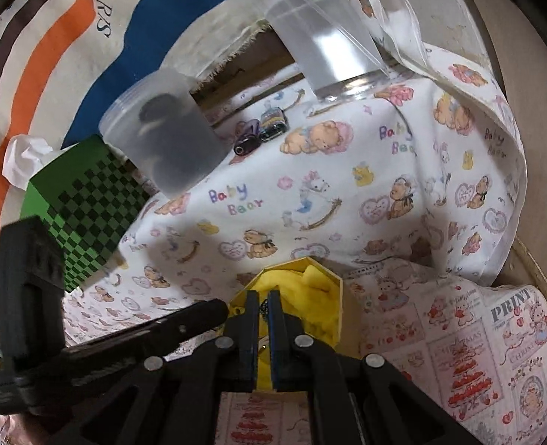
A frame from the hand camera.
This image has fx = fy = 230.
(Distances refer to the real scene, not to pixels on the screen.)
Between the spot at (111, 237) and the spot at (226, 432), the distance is 234 mm.
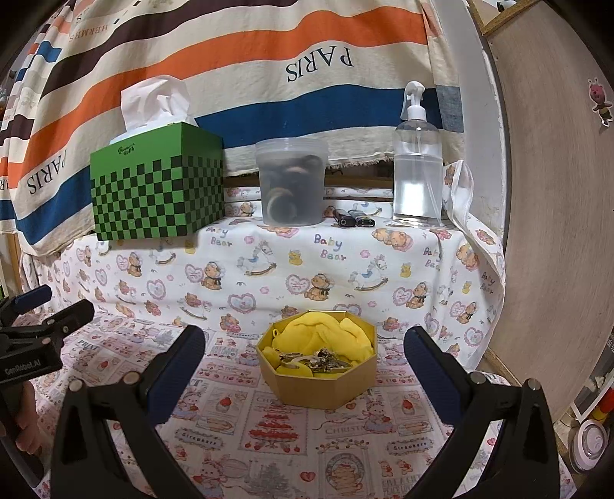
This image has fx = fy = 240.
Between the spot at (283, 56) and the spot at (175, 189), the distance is 269 mm.
